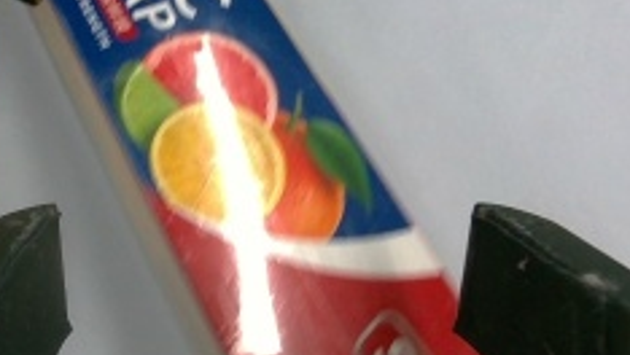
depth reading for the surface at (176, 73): 0.139 m
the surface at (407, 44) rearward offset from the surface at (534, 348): 0.188 m
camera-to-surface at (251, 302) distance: 0.124 m
